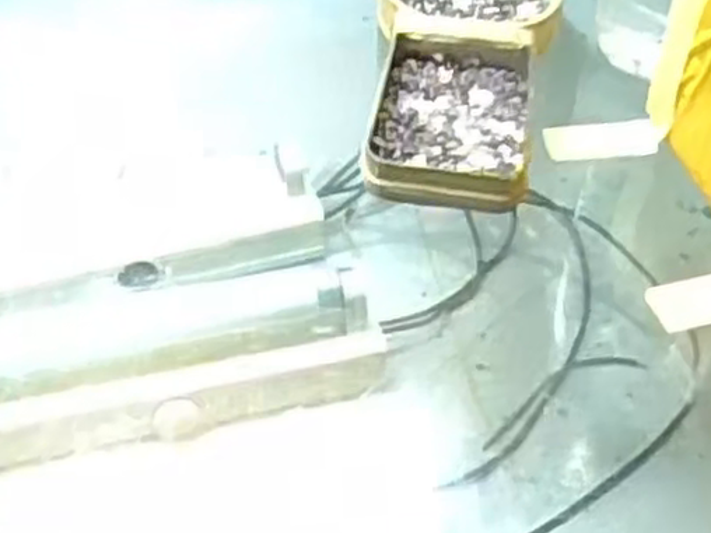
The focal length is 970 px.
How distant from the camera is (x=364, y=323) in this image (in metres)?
0.488

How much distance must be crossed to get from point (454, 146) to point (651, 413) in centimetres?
20.9

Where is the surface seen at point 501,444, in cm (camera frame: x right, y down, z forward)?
(7.4, 9.0, 48.6)

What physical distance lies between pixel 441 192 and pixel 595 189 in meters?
0.320

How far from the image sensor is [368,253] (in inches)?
22.40

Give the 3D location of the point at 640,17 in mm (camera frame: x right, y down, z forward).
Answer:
(119, -104, 394)

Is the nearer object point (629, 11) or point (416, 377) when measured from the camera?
point (629, 11)

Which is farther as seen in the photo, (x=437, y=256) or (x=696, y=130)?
(x=437, y=256)

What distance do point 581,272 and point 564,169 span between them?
0.355ft

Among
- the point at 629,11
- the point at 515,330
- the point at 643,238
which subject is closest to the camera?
the point at 629,11

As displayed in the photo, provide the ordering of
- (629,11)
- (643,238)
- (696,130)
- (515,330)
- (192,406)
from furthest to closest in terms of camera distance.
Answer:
(643,238), (515,330), (192,406), (629,11), (696,130)

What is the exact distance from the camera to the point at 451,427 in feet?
1.611

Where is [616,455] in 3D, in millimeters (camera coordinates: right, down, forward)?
(131, 95, 477)

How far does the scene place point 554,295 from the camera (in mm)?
544

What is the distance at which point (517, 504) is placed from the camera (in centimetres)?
46.1

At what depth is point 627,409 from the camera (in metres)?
0.496

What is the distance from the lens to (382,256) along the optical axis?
1.862 feet

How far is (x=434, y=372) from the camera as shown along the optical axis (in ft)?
1.686

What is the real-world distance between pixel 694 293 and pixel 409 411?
0.207 metres

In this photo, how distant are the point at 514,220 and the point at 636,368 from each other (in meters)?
0.122

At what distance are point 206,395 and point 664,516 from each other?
22.5 cm

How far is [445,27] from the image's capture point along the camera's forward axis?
40.4 centimetres

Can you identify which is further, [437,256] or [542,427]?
[437,256]
